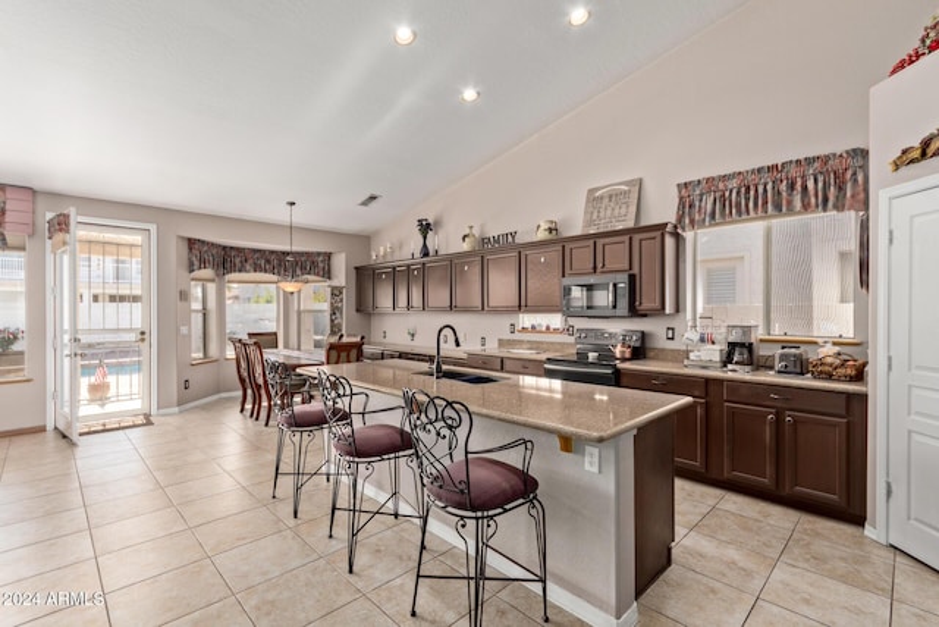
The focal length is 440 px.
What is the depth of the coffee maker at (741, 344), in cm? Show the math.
Opposite edges: (741, 324), (741, 368)
True size ≈ 34.9 cm
Size in the image = 368 - 324 = 44 px
Distance = focal length × true size / size in the image = 440 × 34.9 / 44 = 349.0 cm
